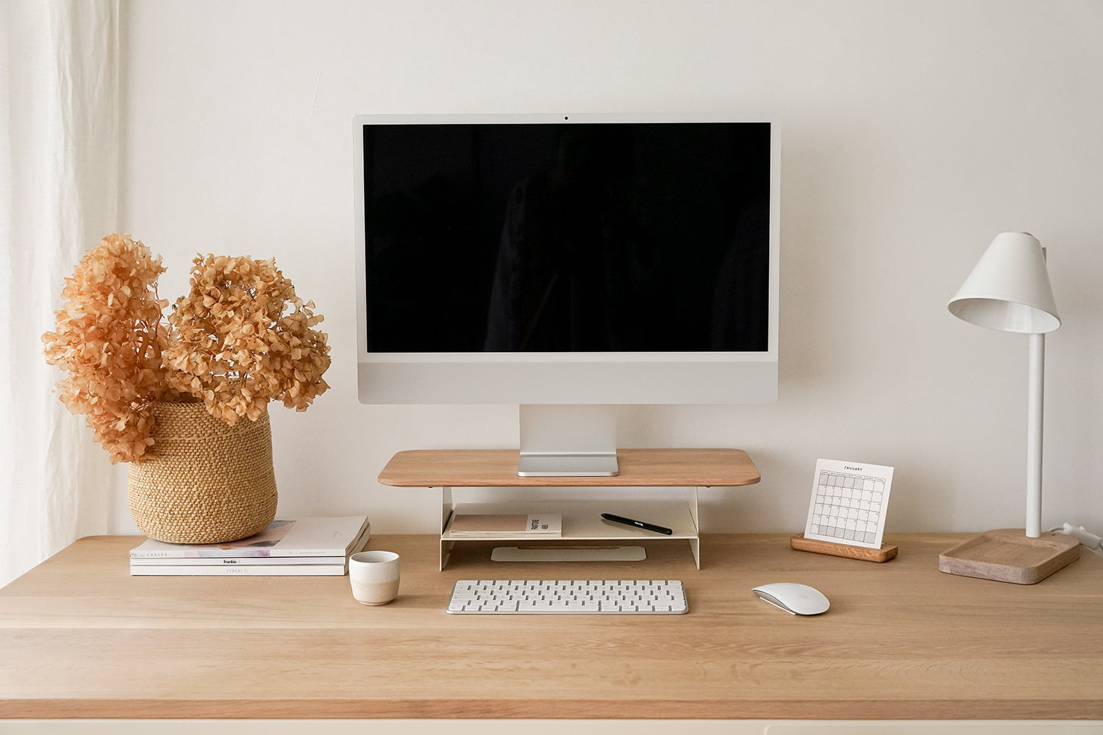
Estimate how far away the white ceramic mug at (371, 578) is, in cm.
127.2
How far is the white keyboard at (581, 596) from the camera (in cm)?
127.1
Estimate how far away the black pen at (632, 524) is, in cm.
151.8
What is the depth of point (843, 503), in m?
1.521
